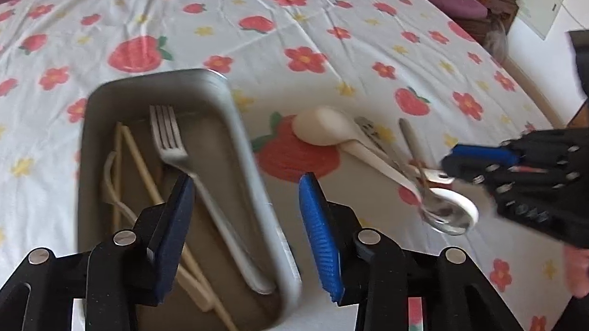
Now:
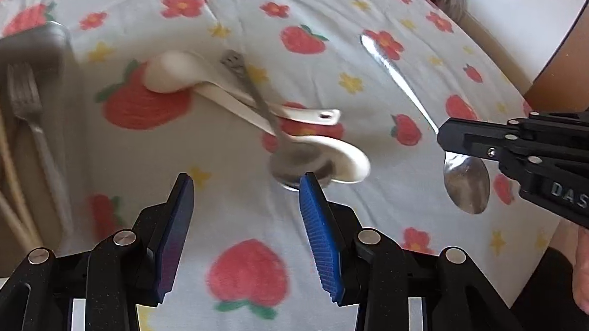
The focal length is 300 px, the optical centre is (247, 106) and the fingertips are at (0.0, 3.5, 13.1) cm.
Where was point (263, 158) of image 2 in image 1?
[403, 209]
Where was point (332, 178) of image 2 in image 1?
[452, 225]
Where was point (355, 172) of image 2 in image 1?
[468, 220]
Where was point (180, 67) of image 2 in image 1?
[336, 124]
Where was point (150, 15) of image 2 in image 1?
[278, 66]
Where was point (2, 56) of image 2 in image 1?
[137, 94]
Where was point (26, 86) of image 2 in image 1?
[169, 130]
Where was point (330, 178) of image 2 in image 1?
[451, 225]
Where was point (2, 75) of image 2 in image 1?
[134, 113]
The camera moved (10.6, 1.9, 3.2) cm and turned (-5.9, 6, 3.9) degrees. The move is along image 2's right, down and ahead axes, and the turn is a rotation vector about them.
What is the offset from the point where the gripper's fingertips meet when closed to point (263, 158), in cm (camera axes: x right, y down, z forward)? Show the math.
In image 1: (403, 209)
Lens distortion: too large to triangulate
Depth ≈ 22.0 cm
Right of the camera = (x − centre x) × depth / focal length = (263 − 247) × 22.0 / 300 = 1.2 cm
Down from the camera = (y − centre y) × depth / focal length = (158 − 106) × 22.0 / 300 = 3.8 cm
Offset = (right, down, depth) − fingertips = (1.2, 3.8, 22.0) − (0.0, 3.5, 13.1) = (1.2, 0.3, 8.9) cm
Between the fingers? no
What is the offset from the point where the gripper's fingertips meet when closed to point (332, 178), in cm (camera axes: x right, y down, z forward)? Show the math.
In image 1: (452, 225)
Lens distortion: too large to triangulate
Depth ≈ 20.2 cm
Right of the camera ≈ 6.0 cm
Down from the camera ≈ 5.1 cm
Offset = (right, down, depth) − fingertips = (6.0, 5.1, 20.2) − (0.0, 3.5, 13.1) = (6.0, 1.6, 7.1) cm
Between the fingers? no
